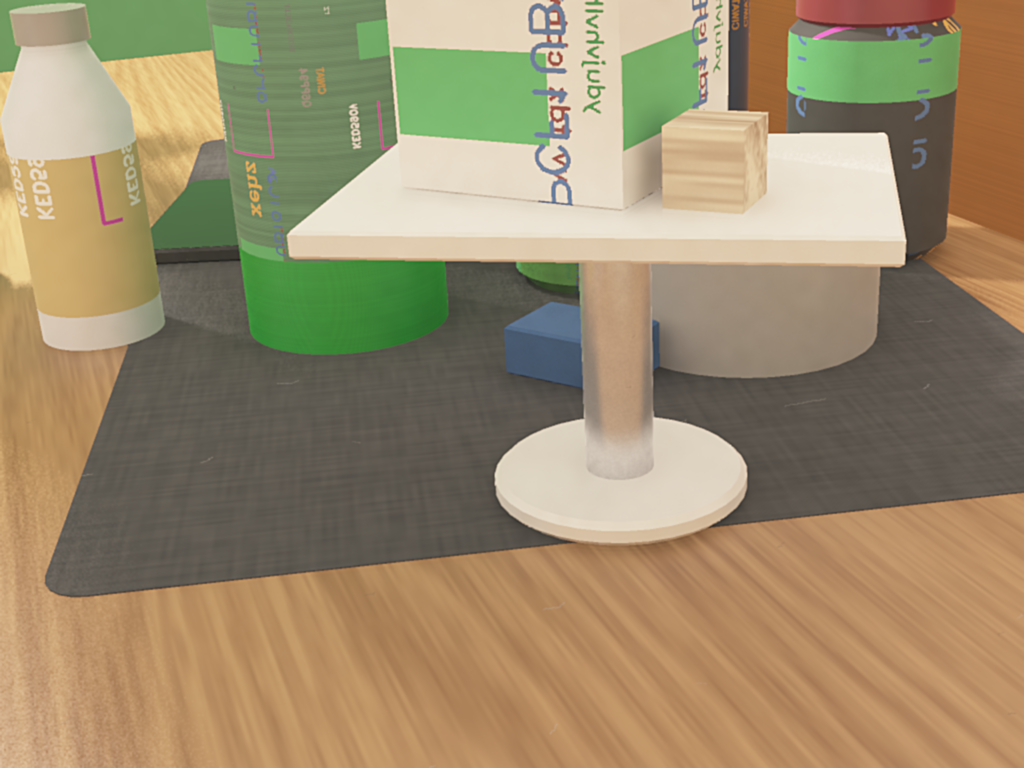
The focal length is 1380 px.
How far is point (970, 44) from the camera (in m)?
1.159
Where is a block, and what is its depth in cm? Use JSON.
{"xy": [714, 160], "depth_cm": 36.2}
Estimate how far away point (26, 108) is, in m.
0.556
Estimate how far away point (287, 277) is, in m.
0.562
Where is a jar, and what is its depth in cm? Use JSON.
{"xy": [885, 92], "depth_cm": 60.5}
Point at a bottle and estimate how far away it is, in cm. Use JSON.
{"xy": [78, 187], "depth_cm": 56.5}
